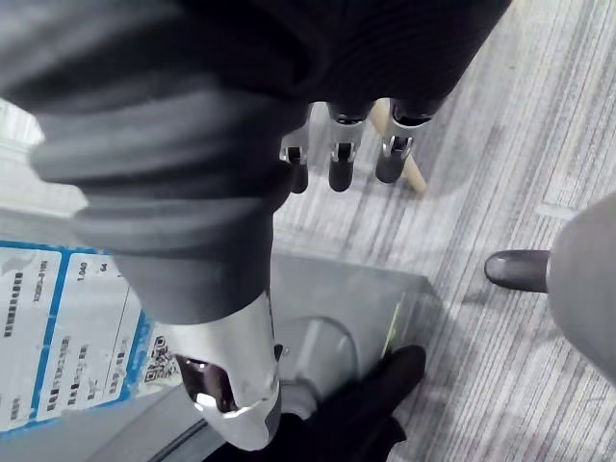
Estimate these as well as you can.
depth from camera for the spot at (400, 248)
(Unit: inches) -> about 24.1 in
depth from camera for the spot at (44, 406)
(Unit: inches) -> about 3.3 in
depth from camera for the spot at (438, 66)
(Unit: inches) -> about 2.8 in
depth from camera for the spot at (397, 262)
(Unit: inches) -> about 24.1 in
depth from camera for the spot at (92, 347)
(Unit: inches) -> about 3.6 in
